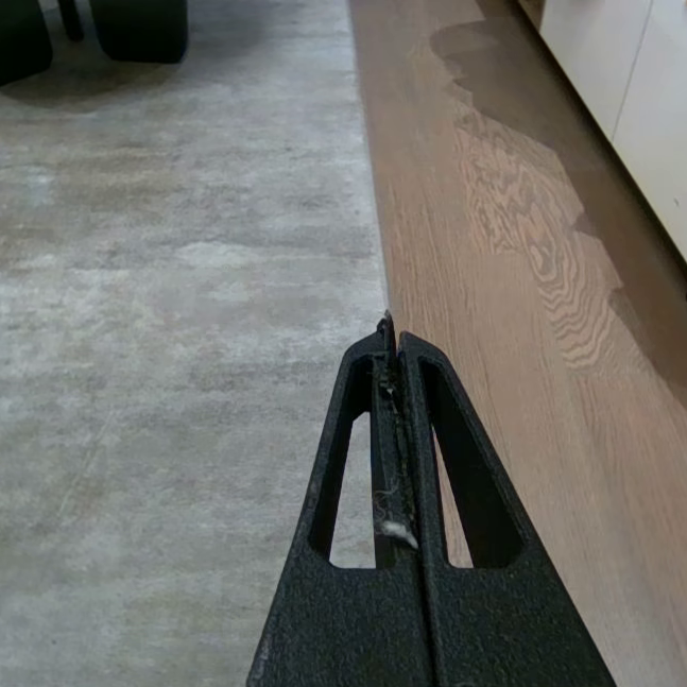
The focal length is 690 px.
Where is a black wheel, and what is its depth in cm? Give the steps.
Pixel: (137, 35)
Edge pixels: (97, 31), (187, 31)
Apparent span = 187 - 97 = 90 px
Real span ~ 23.9 cm
Distance = focal length * real span / apparent span = 690 * 23.9 / 90 = 183.2 cm
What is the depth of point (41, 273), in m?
1.23
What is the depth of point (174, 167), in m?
1.47
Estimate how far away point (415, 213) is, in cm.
135.2
